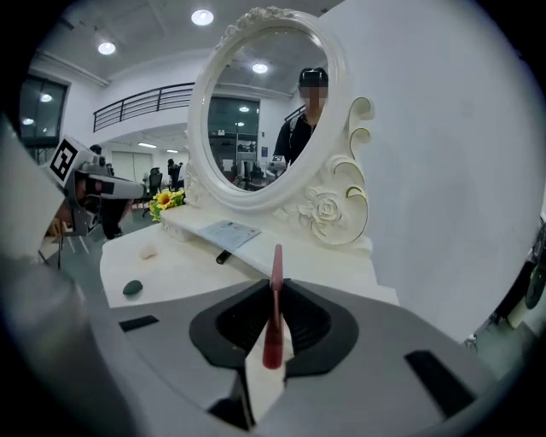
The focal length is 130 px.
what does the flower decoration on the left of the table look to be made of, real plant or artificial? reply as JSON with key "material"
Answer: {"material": "probably artificial, such as fabric or plastic"}
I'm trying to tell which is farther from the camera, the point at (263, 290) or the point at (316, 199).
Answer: Between the point at (316, 199) and the point at (263, 290), the one that lies farther from the camera is the point at (316, 199).
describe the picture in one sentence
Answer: A wrist or gripper camera view of a gripper with a slim red item between its jaws, facing a white vanity table with an ornate oval mirror that reflects a person, in a bright indoor room with a railing above.
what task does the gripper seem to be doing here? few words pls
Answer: Holding a slim red item at a dressing table
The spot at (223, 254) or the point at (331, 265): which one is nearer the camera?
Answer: Looking at the spot at (223, 254) and the point at (331, 265), the camera sits closer to the point at (331, 265).
